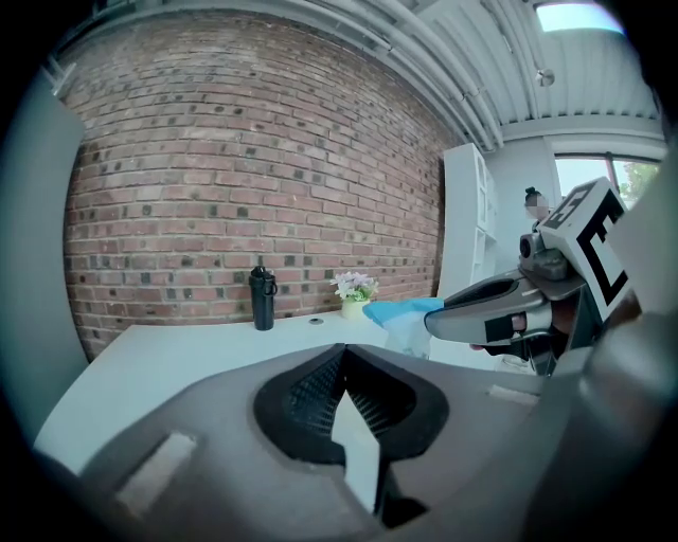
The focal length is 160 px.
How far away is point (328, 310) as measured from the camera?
2.385ft

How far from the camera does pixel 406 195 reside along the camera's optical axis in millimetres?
892

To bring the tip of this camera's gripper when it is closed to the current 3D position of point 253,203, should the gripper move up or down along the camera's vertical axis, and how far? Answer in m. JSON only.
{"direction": "up", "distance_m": 0.284}

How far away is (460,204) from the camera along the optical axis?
94.9cm

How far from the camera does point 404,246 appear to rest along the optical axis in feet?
3.072

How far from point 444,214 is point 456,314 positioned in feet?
4.617

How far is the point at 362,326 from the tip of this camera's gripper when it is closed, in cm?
50.3

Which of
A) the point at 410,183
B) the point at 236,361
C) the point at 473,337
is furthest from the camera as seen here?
the point at 410,183

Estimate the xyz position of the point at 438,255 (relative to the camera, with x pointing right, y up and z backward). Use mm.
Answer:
(793, 105, -1181)

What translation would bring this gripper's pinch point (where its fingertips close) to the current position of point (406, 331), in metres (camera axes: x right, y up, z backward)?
(0.053, -0.006, -0.027)

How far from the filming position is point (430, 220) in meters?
1.061

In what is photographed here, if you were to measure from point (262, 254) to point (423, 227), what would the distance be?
3.317 feet

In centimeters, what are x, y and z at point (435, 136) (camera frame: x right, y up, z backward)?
(82.5, 115.0, -102.1)

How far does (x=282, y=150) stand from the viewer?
1.692 ft

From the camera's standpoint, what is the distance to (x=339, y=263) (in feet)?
2.363

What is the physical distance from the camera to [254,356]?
0.359 m

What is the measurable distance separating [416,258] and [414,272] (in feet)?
0.313

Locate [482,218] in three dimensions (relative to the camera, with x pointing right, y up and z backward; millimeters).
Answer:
(1065, 376, -937)

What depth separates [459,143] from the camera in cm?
129.4

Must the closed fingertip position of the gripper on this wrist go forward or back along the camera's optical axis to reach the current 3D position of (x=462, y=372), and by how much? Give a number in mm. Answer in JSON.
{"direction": "back", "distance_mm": 55}

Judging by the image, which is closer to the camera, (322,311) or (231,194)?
(231,194)

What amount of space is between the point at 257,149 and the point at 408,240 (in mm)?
915

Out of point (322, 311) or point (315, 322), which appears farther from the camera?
point (322, 311)

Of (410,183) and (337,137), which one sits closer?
(337,137)

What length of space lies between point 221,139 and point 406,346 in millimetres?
768

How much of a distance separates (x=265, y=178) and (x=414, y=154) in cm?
98.0

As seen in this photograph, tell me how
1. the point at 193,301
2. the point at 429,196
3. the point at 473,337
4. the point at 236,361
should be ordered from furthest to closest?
the point at 429,196 → the point at 193,301 → the point at 236,361 → the point at 473,337
